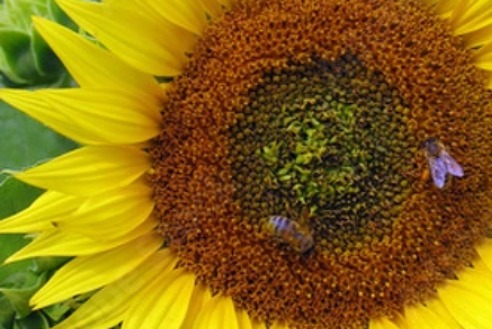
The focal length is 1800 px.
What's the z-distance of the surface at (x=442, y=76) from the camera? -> That's 0.470 m.
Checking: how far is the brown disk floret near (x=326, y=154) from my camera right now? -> Looks like 0.468 m.
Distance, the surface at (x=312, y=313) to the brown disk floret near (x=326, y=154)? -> 0.041 m
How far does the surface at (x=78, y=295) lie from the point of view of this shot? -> Somewhere near 0.431 m.
